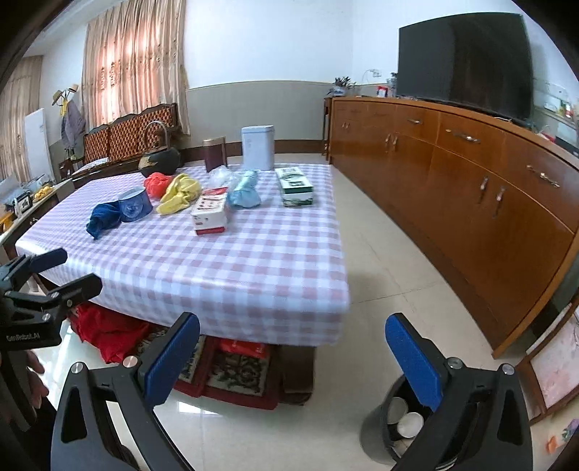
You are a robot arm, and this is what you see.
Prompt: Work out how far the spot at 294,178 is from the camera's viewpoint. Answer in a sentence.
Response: The range from the camera to the spot at 294,178 is 41 centimetres.

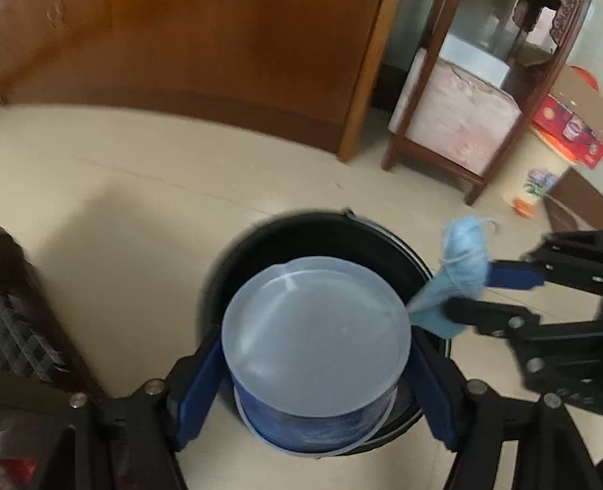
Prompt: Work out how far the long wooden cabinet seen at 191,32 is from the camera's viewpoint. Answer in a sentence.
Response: The range from the camera to the long wooden cabinet seen at 191,32 is 55 centimetres.

